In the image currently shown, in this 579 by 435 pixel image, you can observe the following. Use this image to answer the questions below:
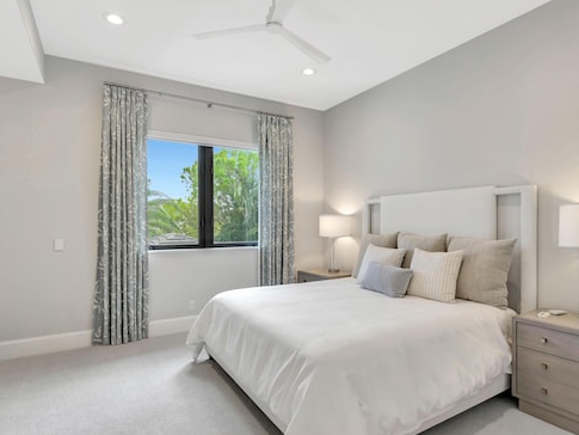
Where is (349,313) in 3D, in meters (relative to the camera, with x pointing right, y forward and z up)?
(0.40, 2.28, -0.65)

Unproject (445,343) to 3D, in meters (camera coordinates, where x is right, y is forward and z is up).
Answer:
(0.93, 2.00, -0.75)

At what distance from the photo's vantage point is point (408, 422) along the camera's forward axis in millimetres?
1713

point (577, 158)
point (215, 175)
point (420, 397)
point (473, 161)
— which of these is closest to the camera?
point (420, 397)

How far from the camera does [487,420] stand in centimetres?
215

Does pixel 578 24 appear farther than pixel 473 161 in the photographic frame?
No

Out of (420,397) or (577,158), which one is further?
(577,158)

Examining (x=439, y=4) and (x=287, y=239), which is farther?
(x=287, y=239)

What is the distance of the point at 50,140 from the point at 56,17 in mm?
1138

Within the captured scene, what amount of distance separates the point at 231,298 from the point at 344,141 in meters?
2.79

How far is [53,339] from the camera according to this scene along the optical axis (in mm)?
3412

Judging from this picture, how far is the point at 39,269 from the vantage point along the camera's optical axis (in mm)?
3397

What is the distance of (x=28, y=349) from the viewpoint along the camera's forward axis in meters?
3.31

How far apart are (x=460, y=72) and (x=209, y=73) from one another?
8.37 ft

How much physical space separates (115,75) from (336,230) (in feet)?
9.90

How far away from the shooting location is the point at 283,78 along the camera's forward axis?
13.0ft

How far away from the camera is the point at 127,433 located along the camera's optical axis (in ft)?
6.82

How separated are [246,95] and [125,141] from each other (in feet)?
5.22

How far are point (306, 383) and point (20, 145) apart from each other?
3.44 m

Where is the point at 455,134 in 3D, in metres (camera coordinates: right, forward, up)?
(1.57, 3.24, 0.78)

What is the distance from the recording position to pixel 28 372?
295cm

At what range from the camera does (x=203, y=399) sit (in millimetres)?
2449

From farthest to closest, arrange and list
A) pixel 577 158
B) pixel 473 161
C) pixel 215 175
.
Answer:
1. pixel 215 175
2. pixel 473 161
3. pixel 577 158
